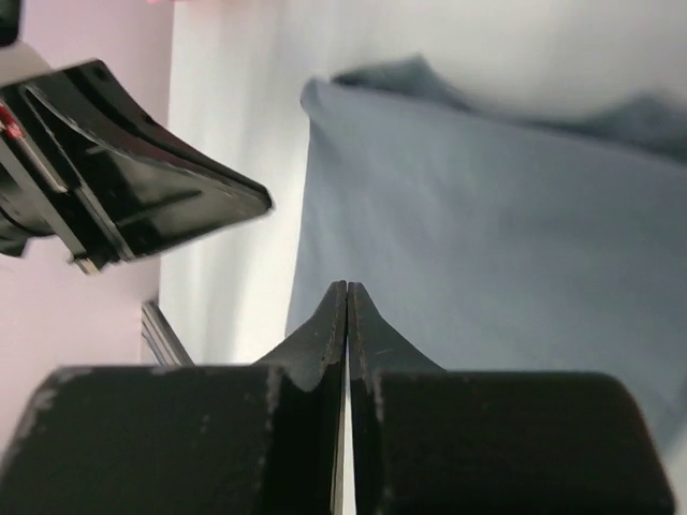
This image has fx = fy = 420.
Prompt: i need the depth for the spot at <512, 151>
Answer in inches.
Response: 8.1 inches.

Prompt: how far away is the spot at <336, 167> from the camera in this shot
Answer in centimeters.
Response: 32.5 centimeters.

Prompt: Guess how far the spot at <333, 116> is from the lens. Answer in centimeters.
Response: 32.1 centimeters.

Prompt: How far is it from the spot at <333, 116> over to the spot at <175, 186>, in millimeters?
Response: 144 millimeters.

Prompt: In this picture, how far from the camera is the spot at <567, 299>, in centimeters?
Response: 19.1 centimeters.

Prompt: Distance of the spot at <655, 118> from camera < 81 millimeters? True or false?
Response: False.

